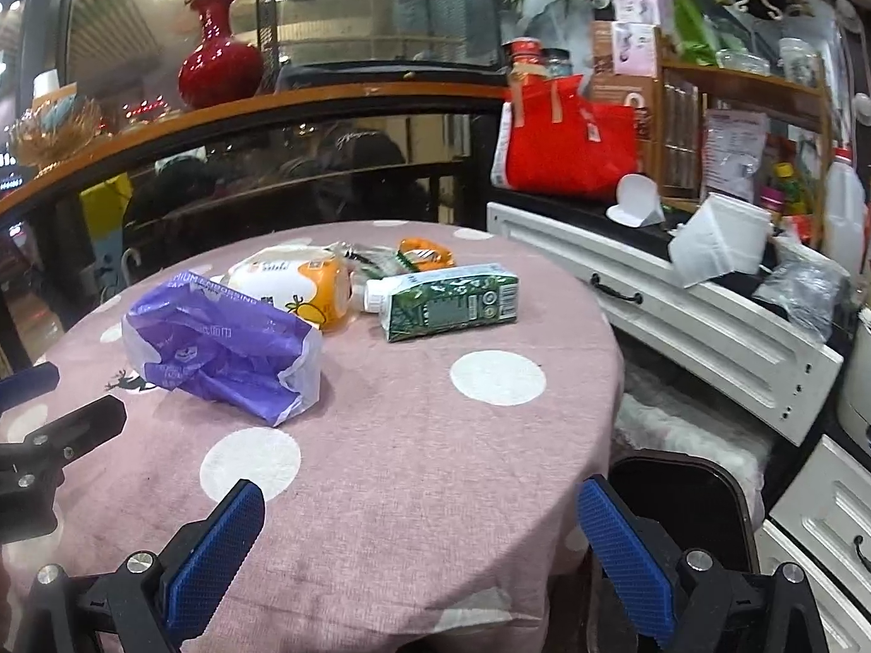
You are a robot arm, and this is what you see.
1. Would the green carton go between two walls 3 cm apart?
No
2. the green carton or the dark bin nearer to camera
The nearer to the camera, of the green carton and the dark bin, is the green carton.
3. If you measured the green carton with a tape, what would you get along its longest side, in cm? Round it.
Tip to tip, the green carton measures about 12 cm.
